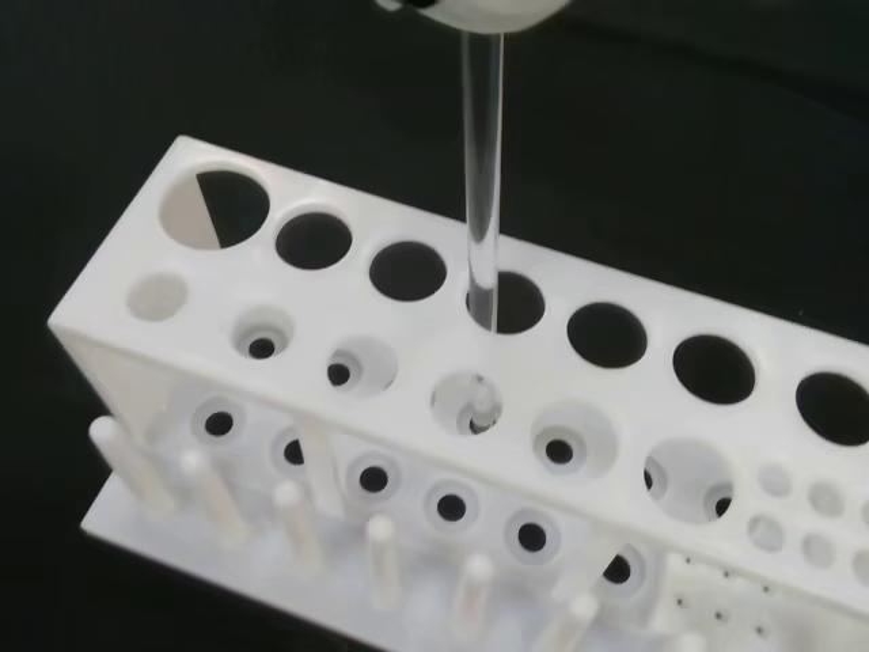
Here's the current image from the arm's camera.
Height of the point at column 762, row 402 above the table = 87 mm
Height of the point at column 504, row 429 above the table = 87 mm
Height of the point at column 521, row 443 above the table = 86 mm
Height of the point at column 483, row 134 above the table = 148 mm
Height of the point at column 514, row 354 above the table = 86 mm
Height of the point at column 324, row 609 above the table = 0 mm
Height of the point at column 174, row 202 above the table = 78 mm
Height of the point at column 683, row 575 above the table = 15 mm
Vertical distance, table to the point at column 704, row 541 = 87 mm
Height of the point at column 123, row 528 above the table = 0 mm
